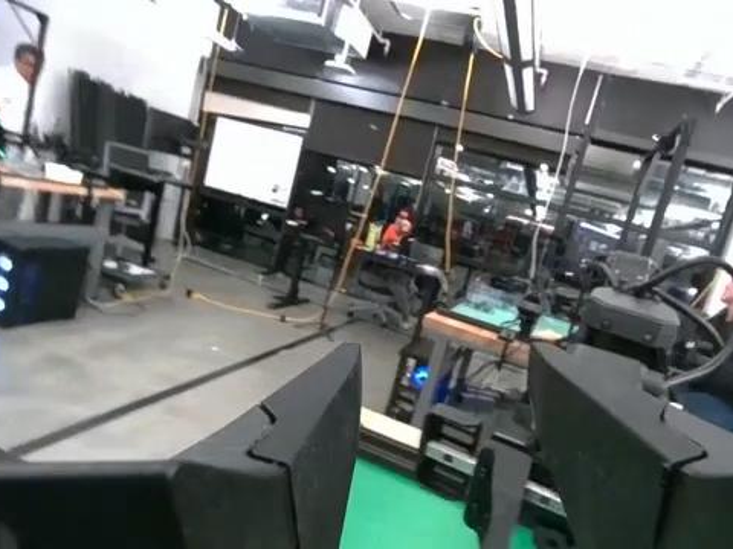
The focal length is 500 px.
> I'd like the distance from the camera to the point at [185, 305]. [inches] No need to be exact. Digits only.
160
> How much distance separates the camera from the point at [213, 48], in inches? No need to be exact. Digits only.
217
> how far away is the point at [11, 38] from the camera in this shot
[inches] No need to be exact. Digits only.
145
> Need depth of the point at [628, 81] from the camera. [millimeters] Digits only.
4525
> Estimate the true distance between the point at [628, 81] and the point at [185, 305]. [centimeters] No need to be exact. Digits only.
447
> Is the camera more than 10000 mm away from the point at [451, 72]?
no
